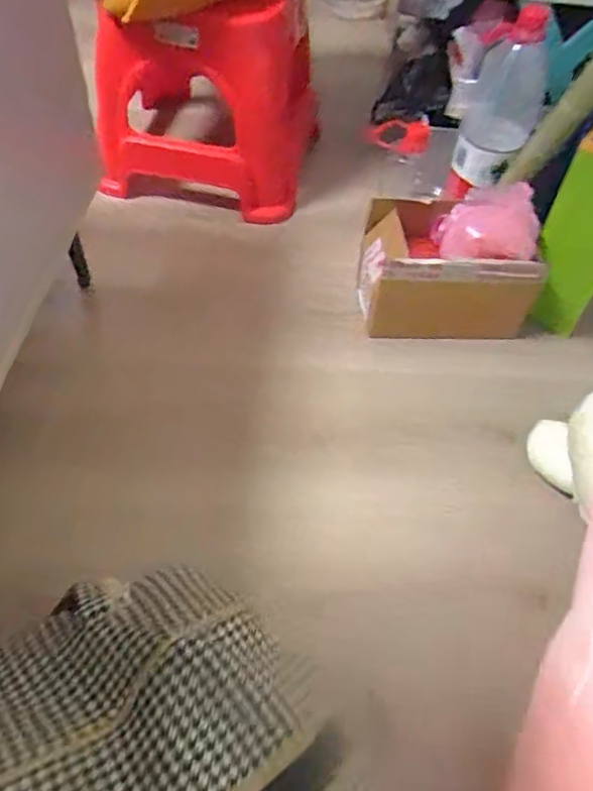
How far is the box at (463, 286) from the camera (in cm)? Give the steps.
Opposite edges: (358, 268), (545, 268)
Physical size: about 23.8 cm
Apparent size = 545 - 358 = 187 px
Focal length: about 620 px
Depth = focal length * physical size / apparent size = 620 * 23.8 / 187 = 78.9 cm
